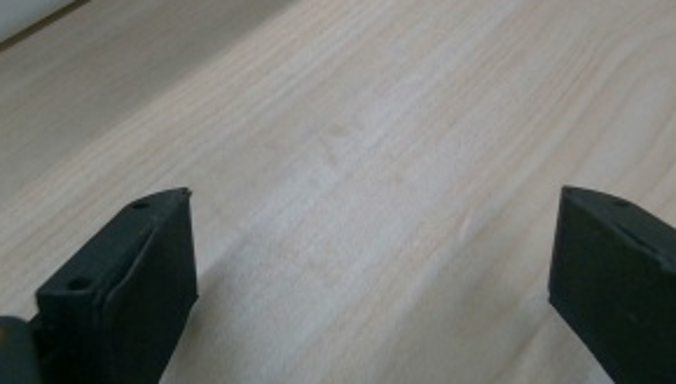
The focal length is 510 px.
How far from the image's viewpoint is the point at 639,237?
0.074 metres

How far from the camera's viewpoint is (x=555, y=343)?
111 mm

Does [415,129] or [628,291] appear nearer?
[628,291]

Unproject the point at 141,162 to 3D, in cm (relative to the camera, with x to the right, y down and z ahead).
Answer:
(-4.9, -0.7, 12.5)

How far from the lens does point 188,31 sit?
0.479ft

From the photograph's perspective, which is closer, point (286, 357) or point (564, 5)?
point (286, 357)

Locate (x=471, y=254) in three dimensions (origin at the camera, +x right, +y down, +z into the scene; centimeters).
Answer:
(3.1, 1.4, 11.8)

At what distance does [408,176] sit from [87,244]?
0.078 metres

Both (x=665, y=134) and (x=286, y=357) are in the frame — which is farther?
(x=665, y=134)

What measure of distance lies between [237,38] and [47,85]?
5.2 cm

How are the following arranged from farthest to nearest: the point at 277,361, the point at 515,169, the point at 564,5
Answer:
1. the point at 564,5
2. the point at 515,169
3. the point at 277,361

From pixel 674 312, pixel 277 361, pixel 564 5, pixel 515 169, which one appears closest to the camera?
pixel 674 312

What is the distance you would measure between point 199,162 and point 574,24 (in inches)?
4.80

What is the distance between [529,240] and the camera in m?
0.121

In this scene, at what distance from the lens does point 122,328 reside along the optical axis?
6.6 cm

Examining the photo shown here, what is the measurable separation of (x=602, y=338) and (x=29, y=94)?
0.468 feet

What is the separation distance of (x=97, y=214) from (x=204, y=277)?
31 mm

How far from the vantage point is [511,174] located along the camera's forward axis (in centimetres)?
13.0

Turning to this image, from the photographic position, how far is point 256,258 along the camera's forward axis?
11.5 cm

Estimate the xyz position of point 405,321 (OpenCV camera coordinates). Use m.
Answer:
(0.015, 0.028, 0.110)

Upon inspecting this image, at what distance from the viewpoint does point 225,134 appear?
130mm

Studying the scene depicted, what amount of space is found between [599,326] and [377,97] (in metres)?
0.080

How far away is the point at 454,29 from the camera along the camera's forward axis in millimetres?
154
